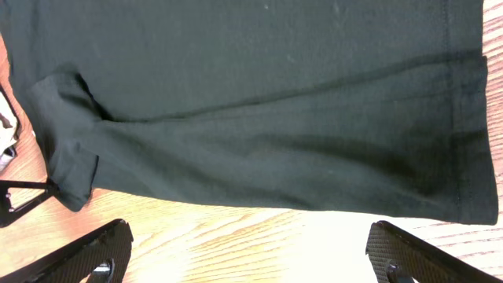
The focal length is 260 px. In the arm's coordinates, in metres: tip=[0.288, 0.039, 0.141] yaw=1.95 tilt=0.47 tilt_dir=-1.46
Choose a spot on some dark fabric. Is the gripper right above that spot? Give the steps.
Dark fabric: pixel (299, 104)
Spot straight below the gripper: (324, 134)
Gap right in the picture: about -0.024 m
Gap up in the picture: about 0.024 m
Picture right, in the arm's axes = (cos(yaw), sin(yaw)) = (cos(1.95), sin(1.95)) = (-0.370, 0.929)
Picture up, in the arm's axes = (-sin(yaw), cos(yaw)) = (-0.929, -0.370)
Move = gap right * picture right + gap up * picture up = -0.024 * (-0.370, 0.929) + 0.024 * (-0.929, -0.370) = (-0.013, -0.031) m
New position = tip + move = (0.288, 0.039) + (-0.013, -0.031) = (0.275, 0.008) m
Length of the move = sqrt((-0.013)^2 + (-0.031)^2) = 0.034 m
Lined up (within 0.02 m)? 0.034 >= 0.02, so no
